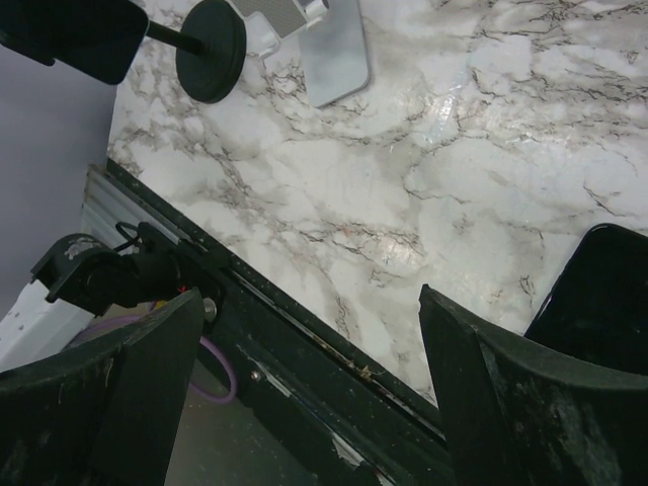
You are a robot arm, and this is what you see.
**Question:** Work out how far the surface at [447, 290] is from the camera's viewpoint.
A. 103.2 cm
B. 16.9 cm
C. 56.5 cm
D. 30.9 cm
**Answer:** D

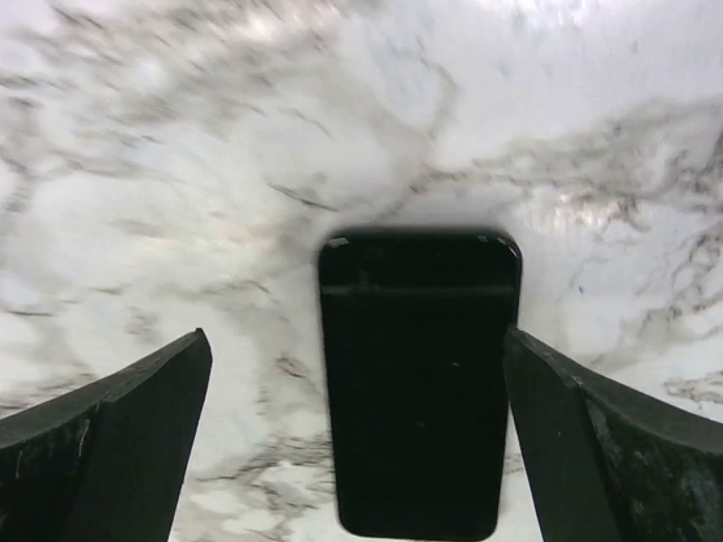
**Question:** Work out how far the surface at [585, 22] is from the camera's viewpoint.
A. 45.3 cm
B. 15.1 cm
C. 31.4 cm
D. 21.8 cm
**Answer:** B

